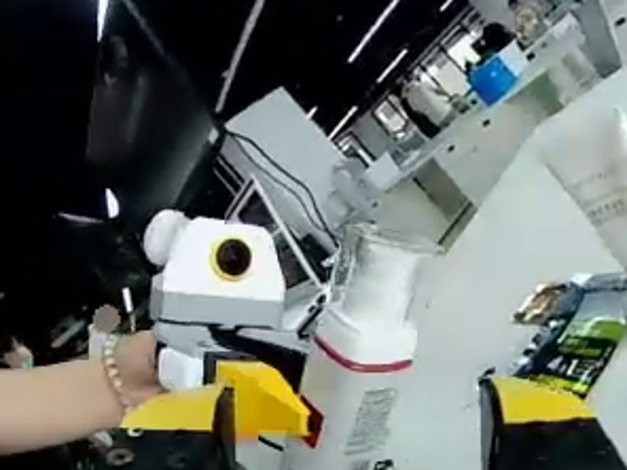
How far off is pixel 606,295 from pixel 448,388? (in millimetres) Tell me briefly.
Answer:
Measured point to point, pixel 448,388 and pixel 606,295 are 201 mm apart.
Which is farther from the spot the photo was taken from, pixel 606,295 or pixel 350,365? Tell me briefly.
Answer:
Between pixel 606,295 and pixel 350,365, the one lying at greater depth is pixel 606,295.
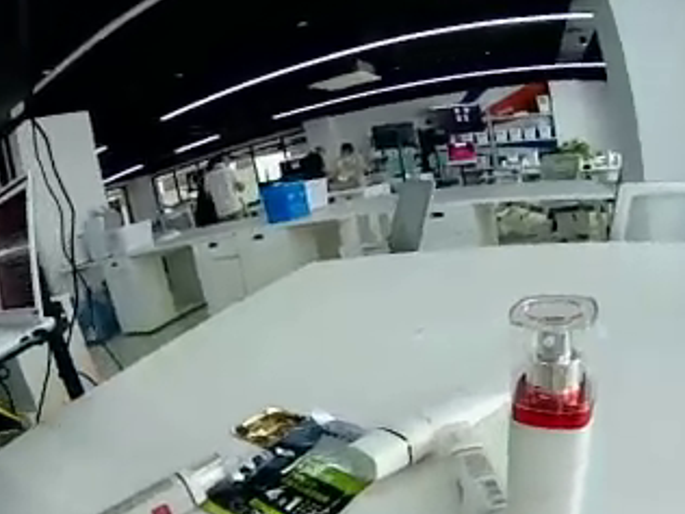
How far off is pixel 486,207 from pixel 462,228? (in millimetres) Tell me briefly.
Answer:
Measured point to point, pixel 462,228 and pixel 486,207 are 202 mm apart.
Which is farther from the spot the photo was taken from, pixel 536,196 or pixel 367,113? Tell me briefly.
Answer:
Between pixel 536,196 and pixel 367,113, the one lying at greater depth is pixel 367,113.
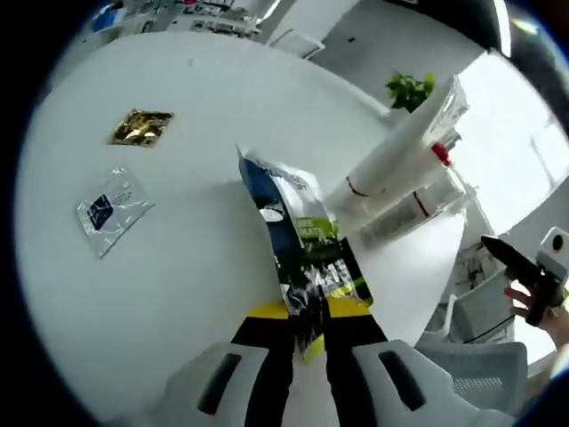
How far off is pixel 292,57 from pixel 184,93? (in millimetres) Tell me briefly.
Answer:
Measured point to point, pixel 184,93 and pixel 292,57 are 770 mm apart.
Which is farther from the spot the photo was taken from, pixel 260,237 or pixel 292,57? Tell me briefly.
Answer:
Between pixel 260,237 and pixel 292,57, the one lying at greater depth is pixel 292,57.
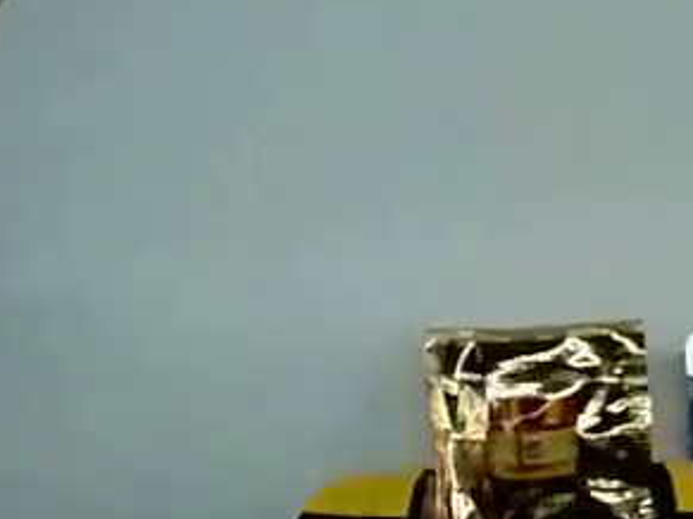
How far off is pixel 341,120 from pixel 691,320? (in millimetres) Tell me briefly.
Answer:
Measured point to point, pixel 691,320 and pixel 341,120 are 146 mm apart.
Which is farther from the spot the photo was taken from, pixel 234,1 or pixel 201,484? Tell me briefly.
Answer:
Between pixel 234,1 and pixel 201,484, the one lying at greater depth is pixel 234,1.
